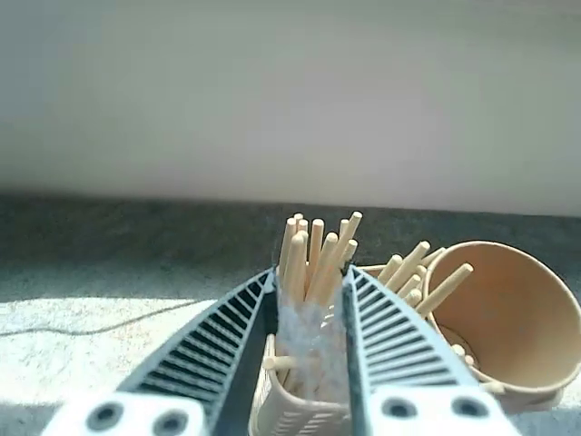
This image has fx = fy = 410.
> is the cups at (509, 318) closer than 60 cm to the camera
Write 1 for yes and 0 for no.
1
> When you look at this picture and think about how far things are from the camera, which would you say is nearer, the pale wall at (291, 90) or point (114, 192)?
the pale wall at (291, 90)
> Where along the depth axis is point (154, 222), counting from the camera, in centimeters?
approx. 41 cm
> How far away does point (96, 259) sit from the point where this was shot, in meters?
approx. 0.38 m
